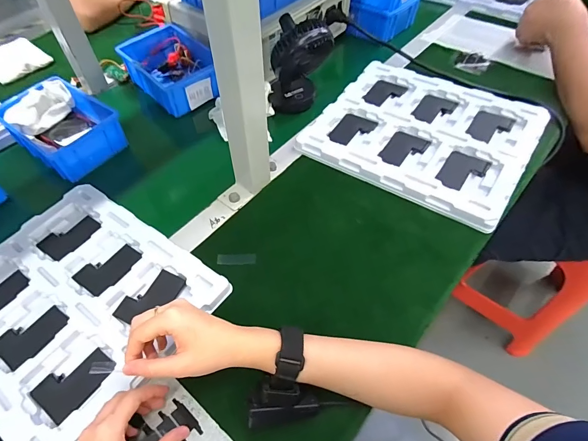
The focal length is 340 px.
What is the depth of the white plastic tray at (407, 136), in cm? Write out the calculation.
Edge pixels: (306, 125), (505, 211)
Actual size ≈ 34.8 cm
Size in the image = √((505 - 306)² + (211 - 125)²) = 217 px
Depth = focal length · actual size / size in the image = 340 · 34.8 / 217 = 54.5 cm
